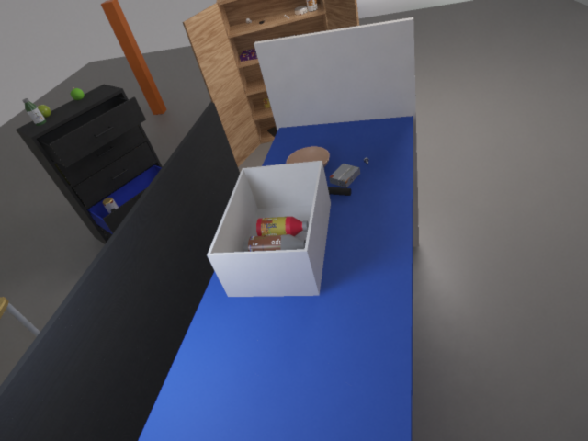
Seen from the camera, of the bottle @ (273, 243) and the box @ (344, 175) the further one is the box.
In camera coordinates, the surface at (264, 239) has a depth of 119.9 centimeters.
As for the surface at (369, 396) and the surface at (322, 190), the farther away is the surface at (322, 190).
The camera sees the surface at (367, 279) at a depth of 109.7 centimeters.
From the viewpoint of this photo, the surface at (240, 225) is 125.8 centimeters away.
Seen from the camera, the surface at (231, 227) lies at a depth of 118.9 centimeters.
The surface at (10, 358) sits 218.1 centimeters from the camera.
